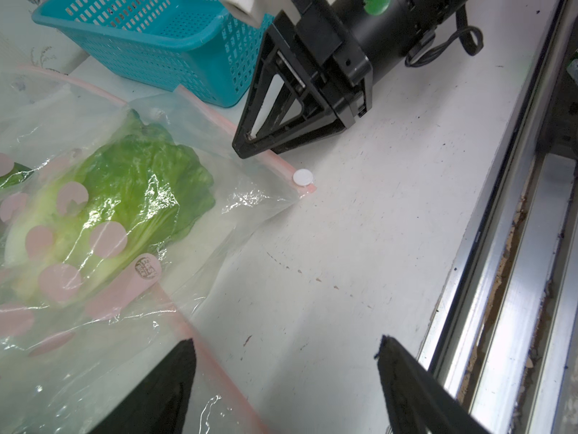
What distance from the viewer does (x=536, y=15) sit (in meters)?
0.291

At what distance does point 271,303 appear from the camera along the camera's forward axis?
0.719 feet

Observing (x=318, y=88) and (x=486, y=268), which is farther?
(x=486, y=268)

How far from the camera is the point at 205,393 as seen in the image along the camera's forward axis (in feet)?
0.657

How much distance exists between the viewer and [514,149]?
0.765ft

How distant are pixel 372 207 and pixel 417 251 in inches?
2.11

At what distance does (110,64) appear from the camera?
1.260ft

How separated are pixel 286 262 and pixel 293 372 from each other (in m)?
0.084

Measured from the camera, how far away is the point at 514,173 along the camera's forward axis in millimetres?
223

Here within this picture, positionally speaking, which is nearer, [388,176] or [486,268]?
[486,268]

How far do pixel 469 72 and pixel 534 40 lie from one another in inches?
3.29

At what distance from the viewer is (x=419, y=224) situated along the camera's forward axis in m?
0.221

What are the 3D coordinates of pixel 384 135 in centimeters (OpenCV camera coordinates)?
(10.5, -8.3, 26.5)

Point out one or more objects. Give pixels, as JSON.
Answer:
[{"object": "white slider", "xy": [302, 177]}]

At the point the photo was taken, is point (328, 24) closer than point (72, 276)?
Yes

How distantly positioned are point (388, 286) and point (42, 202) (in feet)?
0.920

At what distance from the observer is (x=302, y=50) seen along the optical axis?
152mm

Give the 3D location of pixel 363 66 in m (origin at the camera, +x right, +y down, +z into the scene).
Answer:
(0.044, -0.082, 0.140)
